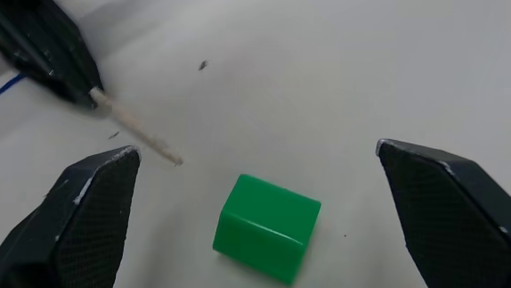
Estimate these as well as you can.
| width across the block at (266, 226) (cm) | 2.9 |
